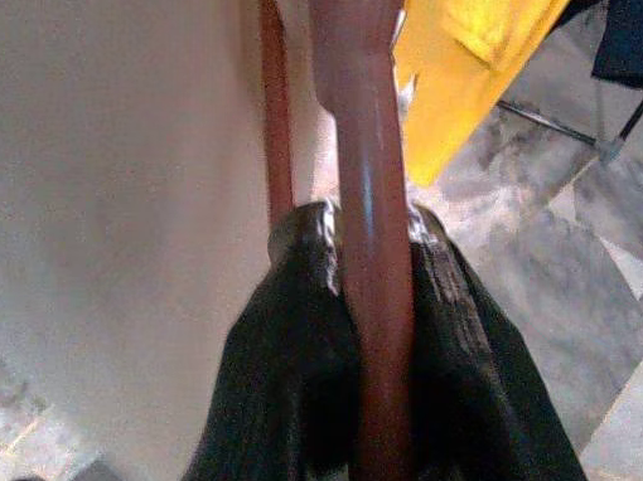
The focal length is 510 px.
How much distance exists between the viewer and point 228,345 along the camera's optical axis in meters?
0.062

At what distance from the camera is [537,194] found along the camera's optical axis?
102.8 cm

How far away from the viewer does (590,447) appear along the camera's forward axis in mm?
790

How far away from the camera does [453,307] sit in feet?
0.206

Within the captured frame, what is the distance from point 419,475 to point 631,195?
120.0 cm

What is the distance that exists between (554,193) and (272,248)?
1081 mm

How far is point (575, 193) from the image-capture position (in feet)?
3.427

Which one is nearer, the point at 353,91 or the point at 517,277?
the point at 353,91

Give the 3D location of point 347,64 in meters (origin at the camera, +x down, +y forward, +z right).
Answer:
(-0.023, 0.065, 0.003)

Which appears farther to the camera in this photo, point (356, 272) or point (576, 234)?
point (576, 234)

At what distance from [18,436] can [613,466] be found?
0.854m

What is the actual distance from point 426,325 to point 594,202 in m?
1.128

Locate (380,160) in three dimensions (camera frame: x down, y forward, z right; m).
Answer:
(-0.010, 0.064, 0.007)

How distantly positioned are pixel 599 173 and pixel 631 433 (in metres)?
0.544

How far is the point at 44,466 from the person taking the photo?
2.170ft

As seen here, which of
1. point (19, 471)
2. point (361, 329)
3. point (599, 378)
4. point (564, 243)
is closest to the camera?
point (361, 329)

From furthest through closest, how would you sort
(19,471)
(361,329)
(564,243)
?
(564,243)
(19,471)
(361,329)

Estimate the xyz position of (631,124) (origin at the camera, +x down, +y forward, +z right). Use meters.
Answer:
(-0.249, 1.055, 0.661)

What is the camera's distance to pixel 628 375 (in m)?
0.856

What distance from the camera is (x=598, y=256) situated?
968 mm

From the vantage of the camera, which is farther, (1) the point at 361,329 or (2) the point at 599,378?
(2) the point at 599,378

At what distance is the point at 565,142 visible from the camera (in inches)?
44.23

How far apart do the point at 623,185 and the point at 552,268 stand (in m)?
0.313
